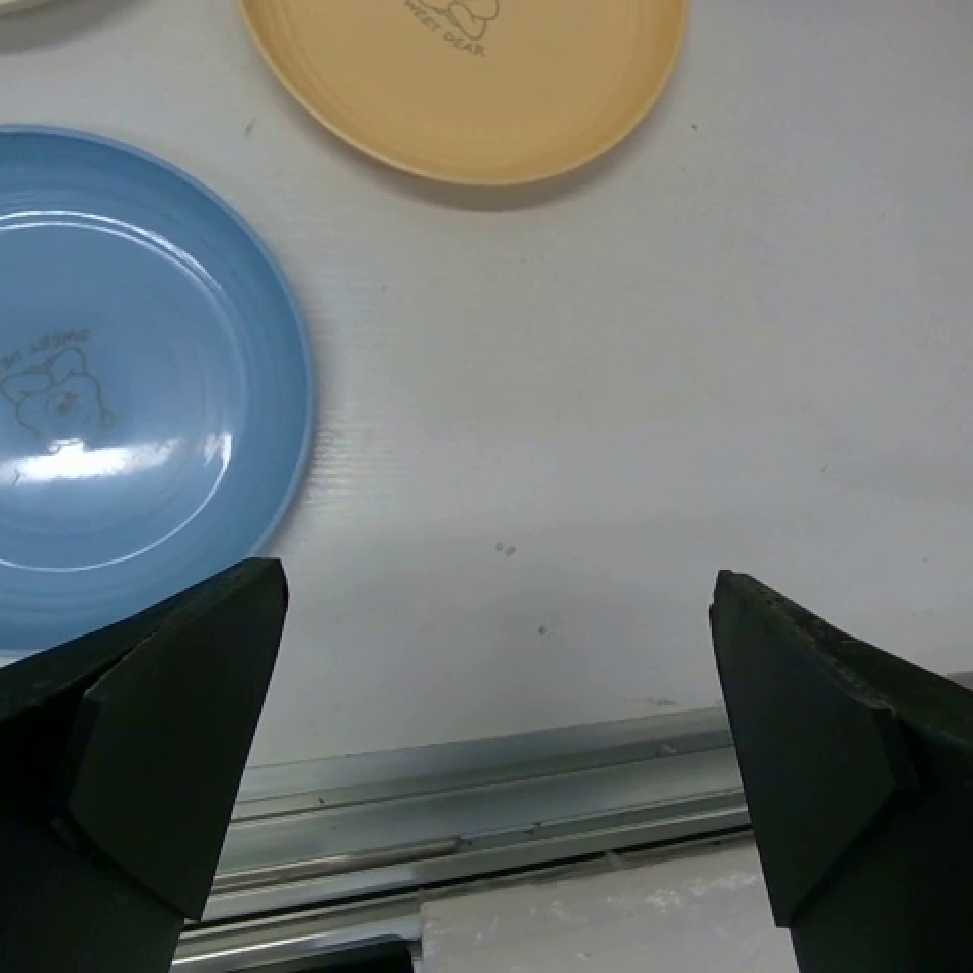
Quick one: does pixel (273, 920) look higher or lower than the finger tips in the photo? lower
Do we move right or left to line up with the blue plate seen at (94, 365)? left
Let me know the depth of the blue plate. 0.315 m
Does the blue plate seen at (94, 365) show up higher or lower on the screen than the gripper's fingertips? higher
